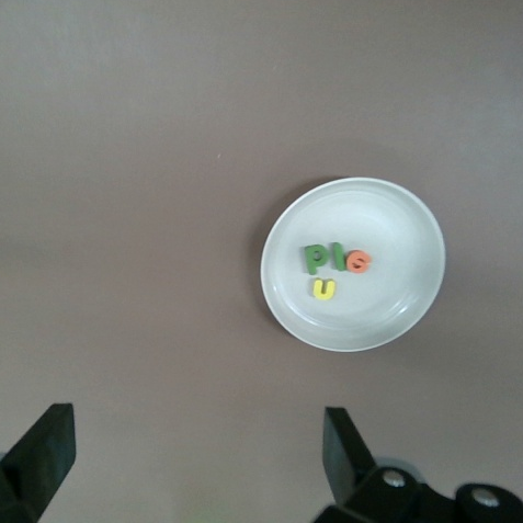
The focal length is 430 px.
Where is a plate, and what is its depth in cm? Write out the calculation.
Location: (371, 216)
Edges: (261, 264), (444, 264)
Span in the image = 444 - 261 = 183 px
Real span ≈ 19.8 cm
Distance = focal length · real span / span in the image = 430 · 19.8 / 183 = 46.5 cm
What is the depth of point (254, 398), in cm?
53.7
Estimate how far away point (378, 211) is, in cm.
46.1
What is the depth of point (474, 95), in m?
0.429
